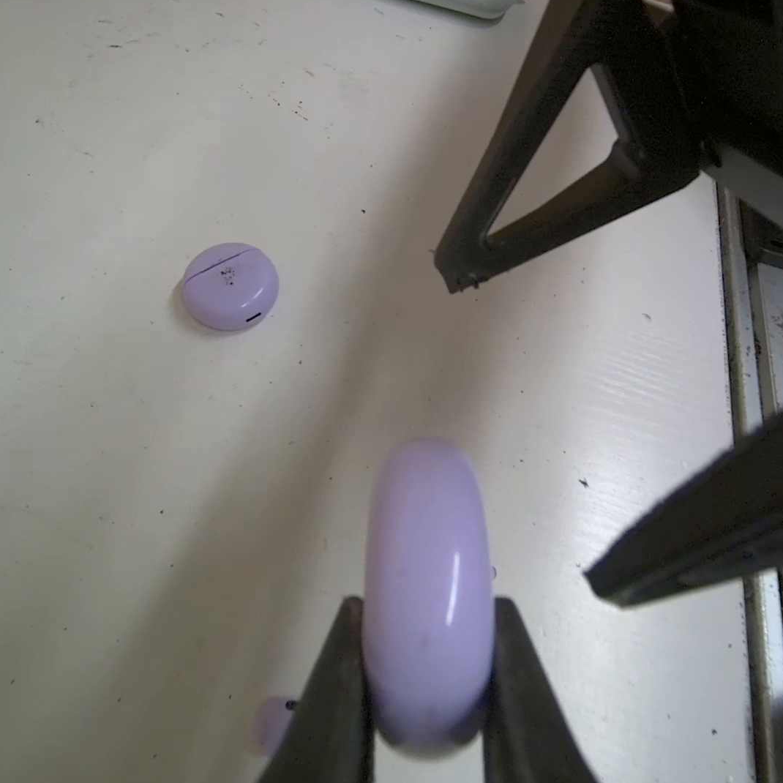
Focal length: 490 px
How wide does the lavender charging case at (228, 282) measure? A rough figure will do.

The lavender charging case at (228, 282) is roughly 5cm across.

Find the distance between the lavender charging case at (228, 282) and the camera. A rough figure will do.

The lavender charging case at (228, 282) lies at roughly 26cm from the camera.

